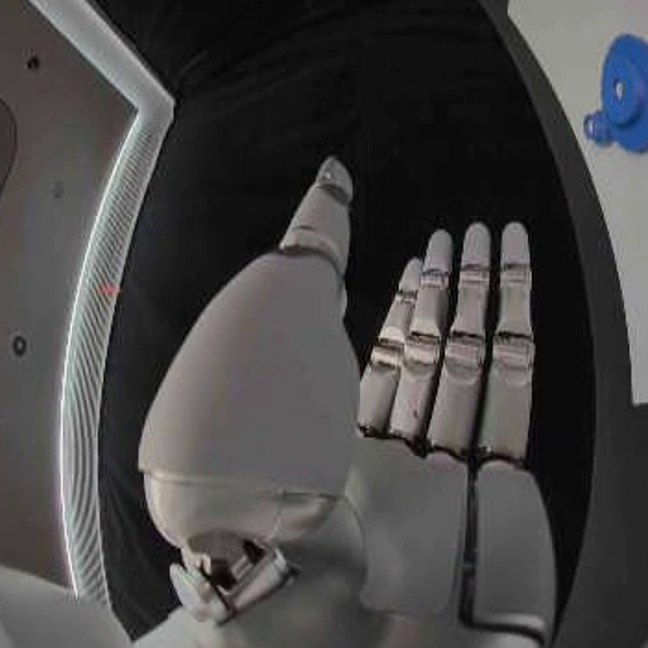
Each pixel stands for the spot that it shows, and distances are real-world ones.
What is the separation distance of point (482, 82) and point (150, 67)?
1630mm

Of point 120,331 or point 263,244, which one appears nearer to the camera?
point 263,244

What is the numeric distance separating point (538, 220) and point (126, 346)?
1535 mm

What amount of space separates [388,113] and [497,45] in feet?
1.52

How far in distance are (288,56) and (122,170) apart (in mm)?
1000

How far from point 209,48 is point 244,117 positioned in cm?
65.5

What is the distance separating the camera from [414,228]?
1.817 ft

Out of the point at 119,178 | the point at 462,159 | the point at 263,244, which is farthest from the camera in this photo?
the point at 119,178

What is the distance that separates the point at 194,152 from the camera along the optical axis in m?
0.96

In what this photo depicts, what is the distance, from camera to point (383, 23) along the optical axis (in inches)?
26.50

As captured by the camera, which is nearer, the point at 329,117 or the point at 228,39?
the point at 329,117

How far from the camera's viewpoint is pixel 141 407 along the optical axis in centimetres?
88.2

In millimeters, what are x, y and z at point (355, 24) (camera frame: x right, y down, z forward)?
(119, -963, 720)

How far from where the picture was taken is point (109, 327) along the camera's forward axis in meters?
1.05

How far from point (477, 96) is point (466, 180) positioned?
25.3 cm

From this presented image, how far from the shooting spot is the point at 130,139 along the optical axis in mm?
996

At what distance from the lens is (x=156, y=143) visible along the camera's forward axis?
1.09 meters

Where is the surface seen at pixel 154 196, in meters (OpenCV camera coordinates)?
(-0.876, -0.497, 1.051)

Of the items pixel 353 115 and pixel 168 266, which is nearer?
pixel 353 115

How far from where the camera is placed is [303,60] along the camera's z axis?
78.7 cm

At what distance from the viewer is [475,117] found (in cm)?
51.6

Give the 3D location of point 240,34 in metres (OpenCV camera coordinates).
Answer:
(-0.454, -1.190, 0.916)

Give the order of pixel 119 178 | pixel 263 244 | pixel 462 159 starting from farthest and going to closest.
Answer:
1. pixel 119 178
2. pixel 263 244
3. pixel 462 159
